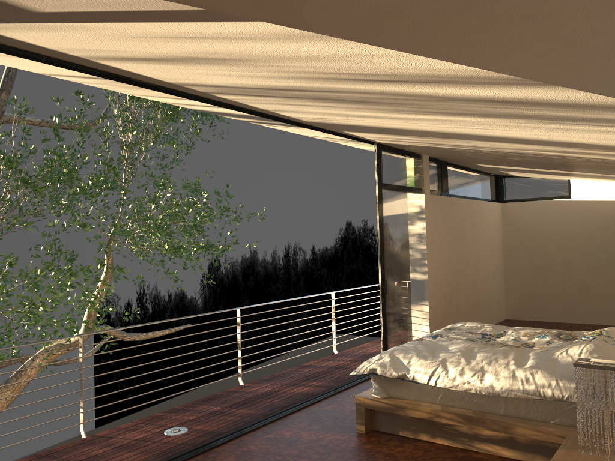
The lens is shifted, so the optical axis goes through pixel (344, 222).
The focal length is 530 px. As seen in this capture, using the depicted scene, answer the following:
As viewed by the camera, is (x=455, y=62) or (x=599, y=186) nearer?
(x=455, y=62)

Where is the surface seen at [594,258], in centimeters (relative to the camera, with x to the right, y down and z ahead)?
(389, 56, 825)

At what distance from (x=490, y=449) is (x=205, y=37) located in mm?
3000

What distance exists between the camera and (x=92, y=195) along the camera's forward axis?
746 cm

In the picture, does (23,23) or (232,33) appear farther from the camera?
(23,23)

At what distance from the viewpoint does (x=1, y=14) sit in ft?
7.10

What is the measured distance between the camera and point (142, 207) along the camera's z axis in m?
7.08

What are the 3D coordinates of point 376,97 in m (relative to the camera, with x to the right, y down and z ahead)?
(0.19, -0.74, 3.15)

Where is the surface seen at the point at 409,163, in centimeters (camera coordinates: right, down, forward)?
(78, -71, 640)

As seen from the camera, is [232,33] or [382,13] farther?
[232,33]

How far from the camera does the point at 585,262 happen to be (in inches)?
327

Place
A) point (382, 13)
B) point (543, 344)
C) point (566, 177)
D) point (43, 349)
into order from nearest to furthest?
point (382, 13) → point (543, 344) → point (566, 177) → point (43, 349)

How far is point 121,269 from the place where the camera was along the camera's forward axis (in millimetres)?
8016

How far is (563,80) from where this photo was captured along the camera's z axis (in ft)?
7.73

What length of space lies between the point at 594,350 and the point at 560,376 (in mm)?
312

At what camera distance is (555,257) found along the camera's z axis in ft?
28.2

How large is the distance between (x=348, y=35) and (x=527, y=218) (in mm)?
7503

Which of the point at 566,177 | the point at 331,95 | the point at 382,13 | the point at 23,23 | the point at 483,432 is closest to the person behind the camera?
the point at 382,13

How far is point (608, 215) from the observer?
8.14m

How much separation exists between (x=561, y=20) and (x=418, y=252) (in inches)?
189

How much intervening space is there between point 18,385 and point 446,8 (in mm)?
10832

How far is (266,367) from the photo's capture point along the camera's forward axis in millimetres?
35785

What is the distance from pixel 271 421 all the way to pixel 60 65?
116 inches
